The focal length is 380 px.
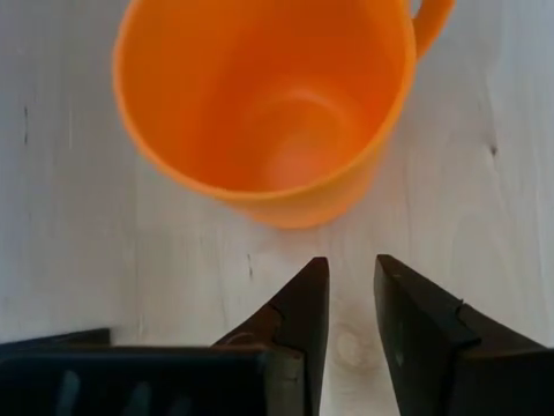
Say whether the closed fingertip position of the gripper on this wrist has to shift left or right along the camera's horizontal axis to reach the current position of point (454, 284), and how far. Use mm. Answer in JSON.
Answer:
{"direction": "right", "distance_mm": 63}

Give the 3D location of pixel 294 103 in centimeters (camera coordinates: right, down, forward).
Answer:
(1.0, -5.4, 19.5)

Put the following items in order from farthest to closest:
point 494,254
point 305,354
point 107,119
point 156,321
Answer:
1. point 107,119
2. point 156,321
3. point 494,254
4. point 305,354

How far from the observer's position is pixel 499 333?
0.06 meters

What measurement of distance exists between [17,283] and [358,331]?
0.598 ft

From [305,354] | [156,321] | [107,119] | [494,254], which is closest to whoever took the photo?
[305,354]

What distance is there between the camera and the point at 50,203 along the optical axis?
0.22 m

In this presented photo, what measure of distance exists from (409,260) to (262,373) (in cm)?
15.5

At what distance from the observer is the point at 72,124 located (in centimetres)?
22.4

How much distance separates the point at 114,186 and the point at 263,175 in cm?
8.4

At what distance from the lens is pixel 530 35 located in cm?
18.3

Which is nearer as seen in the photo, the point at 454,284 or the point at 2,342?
the point at 454,284

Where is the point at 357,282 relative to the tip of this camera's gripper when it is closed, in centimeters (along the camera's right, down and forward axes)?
(1.8, 1.6, 7.0)

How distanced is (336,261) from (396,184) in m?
0.05

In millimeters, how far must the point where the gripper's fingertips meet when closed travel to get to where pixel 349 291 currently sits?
75

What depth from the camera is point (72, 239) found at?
0.21 metres

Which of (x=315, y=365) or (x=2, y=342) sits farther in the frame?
(x=2, y=342)

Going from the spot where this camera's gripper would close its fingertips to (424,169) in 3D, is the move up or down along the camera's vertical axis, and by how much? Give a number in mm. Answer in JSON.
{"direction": "up", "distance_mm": 40}

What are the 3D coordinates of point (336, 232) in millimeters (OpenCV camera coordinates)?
(30, 12, 184)

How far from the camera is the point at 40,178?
22.2 centimetres

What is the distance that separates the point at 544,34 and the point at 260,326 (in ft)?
0.71

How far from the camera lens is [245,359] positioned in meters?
0.04

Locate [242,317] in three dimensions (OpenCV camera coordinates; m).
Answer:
(-0.016, 0.054, 0.186)

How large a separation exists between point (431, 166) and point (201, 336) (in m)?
0.14

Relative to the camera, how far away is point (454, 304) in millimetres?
71

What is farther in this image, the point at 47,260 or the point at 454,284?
the point at 47,260

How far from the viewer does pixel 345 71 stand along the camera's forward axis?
0.17m
